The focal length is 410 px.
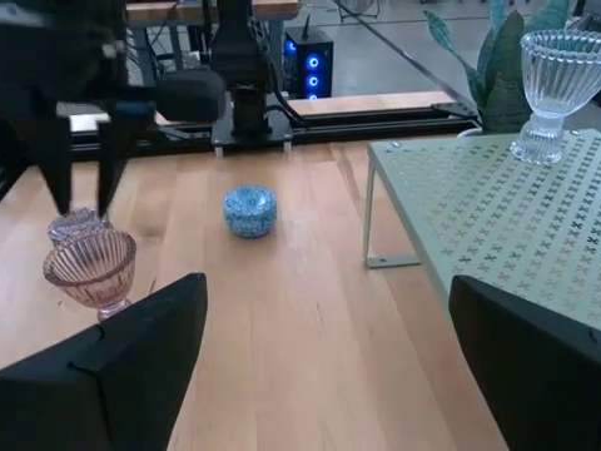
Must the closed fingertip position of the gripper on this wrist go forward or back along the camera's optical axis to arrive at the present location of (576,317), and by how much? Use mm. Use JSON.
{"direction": "forward", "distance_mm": 97}

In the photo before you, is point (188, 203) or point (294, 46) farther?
point (294, 46)

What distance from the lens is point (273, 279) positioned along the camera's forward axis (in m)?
0.418

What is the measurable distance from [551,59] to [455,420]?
27.2 cm

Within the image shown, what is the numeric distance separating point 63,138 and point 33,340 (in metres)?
0.199

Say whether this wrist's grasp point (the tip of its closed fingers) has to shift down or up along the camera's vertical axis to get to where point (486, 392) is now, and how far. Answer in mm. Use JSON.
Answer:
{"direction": "down", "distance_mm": 19}

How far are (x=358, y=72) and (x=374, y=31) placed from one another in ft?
4.044

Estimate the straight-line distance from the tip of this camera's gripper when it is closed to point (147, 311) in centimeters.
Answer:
4.9

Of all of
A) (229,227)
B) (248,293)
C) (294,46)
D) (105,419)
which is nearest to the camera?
(105,419)

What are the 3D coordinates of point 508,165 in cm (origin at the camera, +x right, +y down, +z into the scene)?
(17.0, -4.9, 33.2)

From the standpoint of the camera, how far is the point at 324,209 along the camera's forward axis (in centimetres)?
51.4

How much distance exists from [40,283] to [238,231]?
0.694 feet

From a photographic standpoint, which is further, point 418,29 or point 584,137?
point 418,29

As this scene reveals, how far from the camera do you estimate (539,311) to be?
0.271 feet

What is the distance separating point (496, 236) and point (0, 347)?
41.4 centimetres

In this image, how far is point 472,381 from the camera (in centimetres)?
32.7

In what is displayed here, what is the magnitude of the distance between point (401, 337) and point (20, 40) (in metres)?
0.345

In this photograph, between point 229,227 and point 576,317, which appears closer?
point 576,317

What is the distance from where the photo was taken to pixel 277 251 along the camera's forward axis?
454mm

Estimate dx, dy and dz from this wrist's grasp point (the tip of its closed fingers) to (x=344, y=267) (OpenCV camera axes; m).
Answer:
(0.038, 0.026, 0.324)

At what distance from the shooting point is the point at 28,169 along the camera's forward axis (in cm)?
59.7

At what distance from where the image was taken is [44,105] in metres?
0.254

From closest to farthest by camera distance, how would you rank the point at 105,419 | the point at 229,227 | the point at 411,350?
the point at 105,419 < the point at 411,350 < the point at 229,227

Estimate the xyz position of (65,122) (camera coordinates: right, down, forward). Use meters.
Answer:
(-0.161, -0.071, 0.274)

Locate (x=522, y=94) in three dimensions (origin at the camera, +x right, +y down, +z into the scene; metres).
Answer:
(0.224, -0.132, 0.409)

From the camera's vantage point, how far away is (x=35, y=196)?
1.783 ft

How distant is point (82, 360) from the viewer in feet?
0.201
